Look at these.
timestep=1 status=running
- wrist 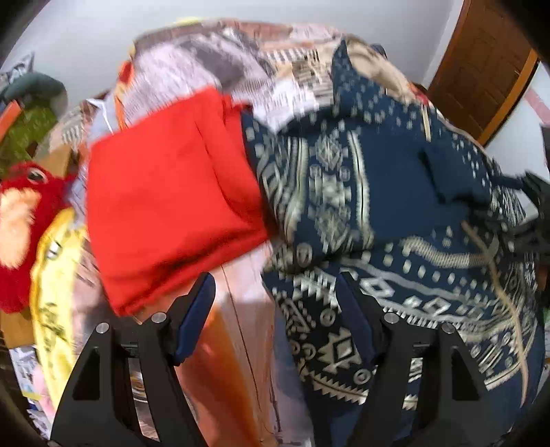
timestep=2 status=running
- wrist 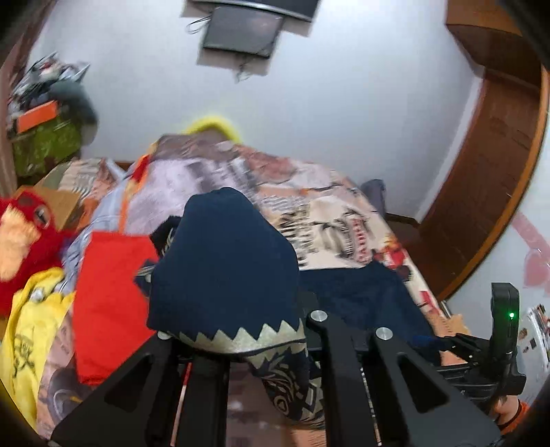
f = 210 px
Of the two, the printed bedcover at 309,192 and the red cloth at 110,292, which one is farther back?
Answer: The printed bedcover
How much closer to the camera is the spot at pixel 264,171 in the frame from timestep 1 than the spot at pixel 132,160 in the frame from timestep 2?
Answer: 95.8 centimeters
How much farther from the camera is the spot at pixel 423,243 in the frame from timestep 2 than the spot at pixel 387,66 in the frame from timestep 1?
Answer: 138.8 centimeters
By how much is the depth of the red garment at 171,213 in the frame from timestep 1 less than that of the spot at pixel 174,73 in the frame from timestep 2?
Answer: 69.8 centimeters
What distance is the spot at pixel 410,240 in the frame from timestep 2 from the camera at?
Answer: 167.8 centimeters
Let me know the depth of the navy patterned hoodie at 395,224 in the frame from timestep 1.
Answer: 17.3 centimeters
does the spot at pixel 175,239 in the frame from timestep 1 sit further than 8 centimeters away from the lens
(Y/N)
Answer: Y
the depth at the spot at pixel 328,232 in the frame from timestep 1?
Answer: 15.8 centimeters
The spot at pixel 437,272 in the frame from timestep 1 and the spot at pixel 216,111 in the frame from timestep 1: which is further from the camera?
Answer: The spot at pixel 216,111 in the frame from timestep 1
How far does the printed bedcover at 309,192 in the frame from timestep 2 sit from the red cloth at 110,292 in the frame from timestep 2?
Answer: 51.9 centimeters
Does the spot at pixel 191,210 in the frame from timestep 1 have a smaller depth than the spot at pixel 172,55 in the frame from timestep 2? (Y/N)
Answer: Y
